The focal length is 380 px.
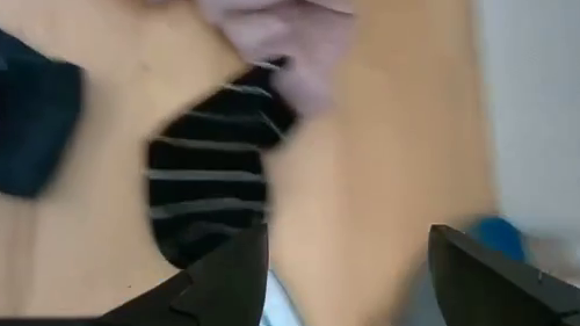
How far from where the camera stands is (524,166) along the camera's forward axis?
0.28 meters

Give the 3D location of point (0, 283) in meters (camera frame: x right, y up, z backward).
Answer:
(-0.157, -0.066, -0.211)

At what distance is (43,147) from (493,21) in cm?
35.3

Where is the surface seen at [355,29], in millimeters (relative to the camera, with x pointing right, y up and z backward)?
(54, 107, -304)

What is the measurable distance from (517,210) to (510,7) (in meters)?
0.17

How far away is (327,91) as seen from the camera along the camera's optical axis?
28.1 cm

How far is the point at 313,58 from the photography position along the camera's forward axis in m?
0.28

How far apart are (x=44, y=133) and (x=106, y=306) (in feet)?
0.34

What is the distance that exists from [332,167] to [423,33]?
152 mm

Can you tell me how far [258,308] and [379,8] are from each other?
0.953 ft

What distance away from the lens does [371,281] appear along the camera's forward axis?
0.27m

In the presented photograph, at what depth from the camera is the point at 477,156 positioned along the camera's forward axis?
12.32 inches

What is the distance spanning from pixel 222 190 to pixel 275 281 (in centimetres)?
6.9

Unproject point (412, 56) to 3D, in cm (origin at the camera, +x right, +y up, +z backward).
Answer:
(10.4, 9.0, -31.5)

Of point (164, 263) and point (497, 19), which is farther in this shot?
point (497, 19)

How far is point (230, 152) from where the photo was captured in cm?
24.6

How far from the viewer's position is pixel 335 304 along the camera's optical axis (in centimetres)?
25.6

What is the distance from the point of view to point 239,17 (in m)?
0.26

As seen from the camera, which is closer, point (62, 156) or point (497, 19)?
point (62, 156)

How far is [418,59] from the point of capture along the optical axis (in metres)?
0.32
